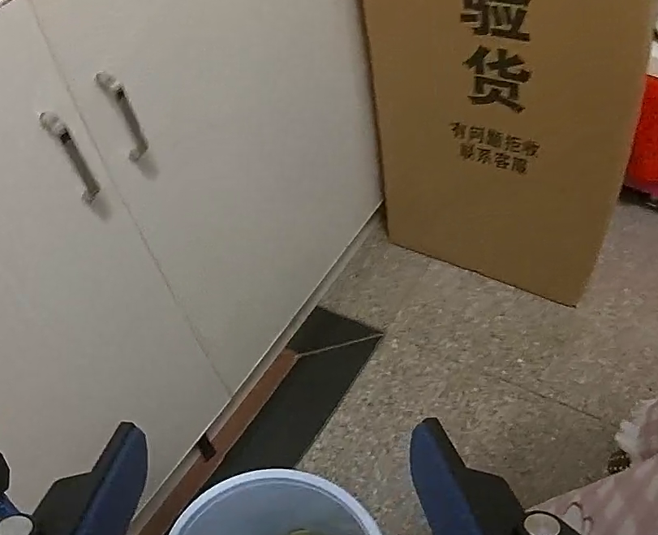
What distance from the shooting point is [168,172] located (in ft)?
1.74

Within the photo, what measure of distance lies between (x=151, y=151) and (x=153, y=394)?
1.046ft

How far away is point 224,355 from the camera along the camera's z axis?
2.412 ft

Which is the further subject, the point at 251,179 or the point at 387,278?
the point at 387,278

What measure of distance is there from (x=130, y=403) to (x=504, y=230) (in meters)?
0.70

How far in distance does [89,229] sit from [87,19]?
0.684ft

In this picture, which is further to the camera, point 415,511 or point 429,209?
point 429,209

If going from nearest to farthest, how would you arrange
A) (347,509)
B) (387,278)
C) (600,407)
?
(347,509) < (600,407) < (387,278)

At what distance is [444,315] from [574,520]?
2.344 feet

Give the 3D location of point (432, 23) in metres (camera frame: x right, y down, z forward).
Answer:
(0.160, -0.366, 0.679)

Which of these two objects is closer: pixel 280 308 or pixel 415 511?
pixel 415 511

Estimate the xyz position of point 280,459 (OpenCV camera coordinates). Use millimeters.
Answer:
(-77, 317, 781)

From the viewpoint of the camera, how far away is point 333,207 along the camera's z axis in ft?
2.90

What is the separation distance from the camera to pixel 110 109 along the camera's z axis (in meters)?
0.44

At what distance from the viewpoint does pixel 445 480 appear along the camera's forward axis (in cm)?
9.3

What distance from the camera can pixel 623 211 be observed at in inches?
41.83

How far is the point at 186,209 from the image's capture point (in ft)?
1.89

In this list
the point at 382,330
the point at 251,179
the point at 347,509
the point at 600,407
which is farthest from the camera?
the point at 382,330

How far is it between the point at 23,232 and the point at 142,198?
0.14 m

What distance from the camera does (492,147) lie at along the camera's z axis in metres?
0.78

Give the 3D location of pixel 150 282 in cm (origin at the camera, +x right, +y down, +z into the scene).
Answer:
(-20.7, 1.6, 55.7)

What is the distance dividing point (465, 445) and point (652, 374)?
0.40 metres

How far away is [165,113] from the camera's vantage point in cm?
49.9
